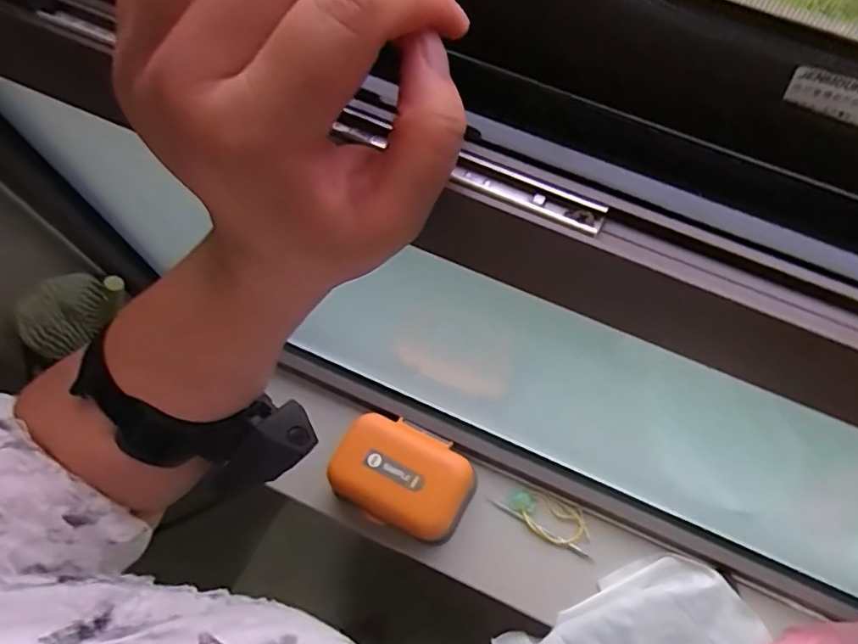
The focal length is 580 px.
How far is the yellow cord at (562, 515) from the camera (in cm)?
53.4
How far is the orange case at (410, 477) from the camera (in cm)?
52.3
